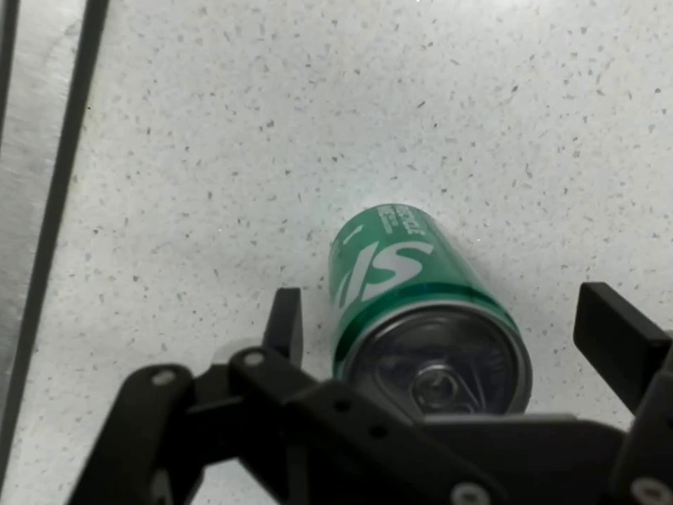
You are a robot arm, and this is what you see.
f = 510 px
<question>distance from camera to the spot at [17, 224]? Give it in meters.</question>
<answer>Close to 0.225 m.</answer>
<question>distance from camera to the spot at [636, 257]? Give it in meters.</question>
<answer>Close to 0.243 m.</answer>
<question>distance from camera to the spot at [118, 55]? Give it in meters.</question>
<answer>Close to 0.207 m.</answer>
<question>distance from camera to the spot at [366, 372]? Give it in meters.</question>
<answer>Close to 0.138 m.</answer>
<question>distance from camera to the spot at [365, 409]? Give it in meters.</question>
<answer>Close to 0.088 m.</answer>
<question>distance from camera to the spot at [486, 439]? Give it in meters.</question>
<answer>Close to 0.090 m.</answer>
